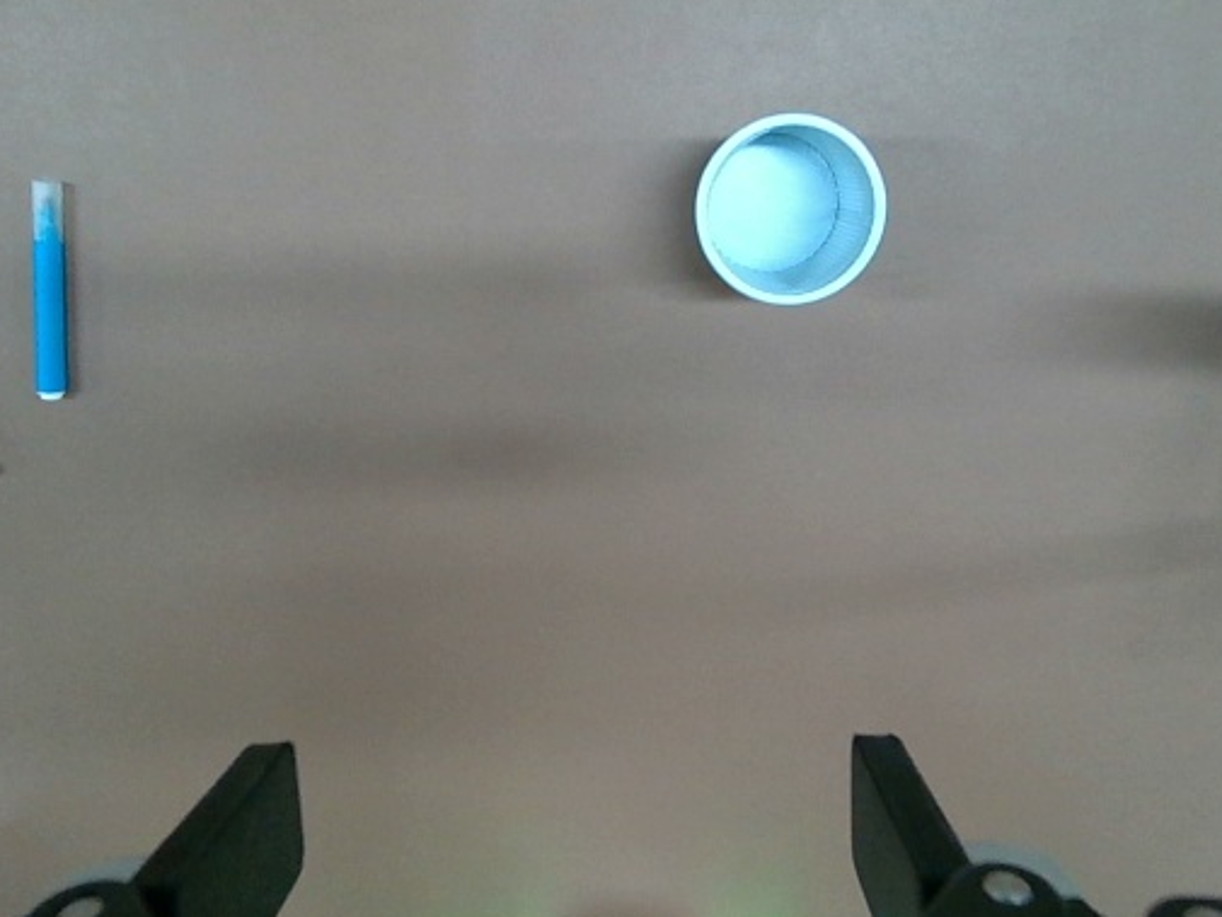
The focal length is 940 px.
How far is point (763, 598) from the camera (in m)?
0.605
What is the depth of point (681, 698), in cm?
62.6
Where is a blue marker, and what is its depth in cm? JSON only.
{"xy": [49, 318], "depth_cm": 55.4}
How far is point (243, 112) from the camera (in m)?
0.529
